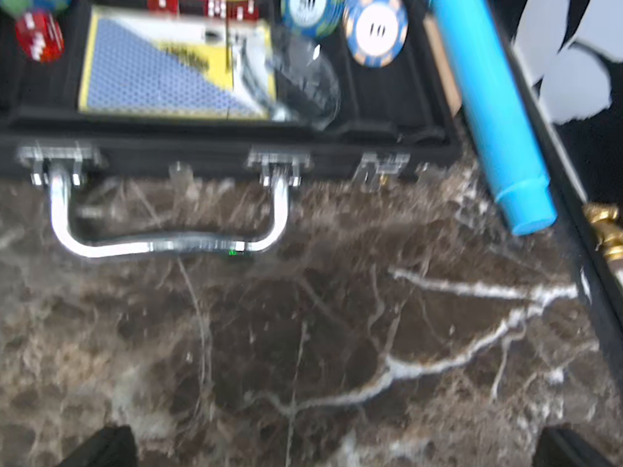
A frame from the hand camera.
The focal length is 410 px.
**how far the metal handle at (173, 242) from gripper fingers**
13.2cm

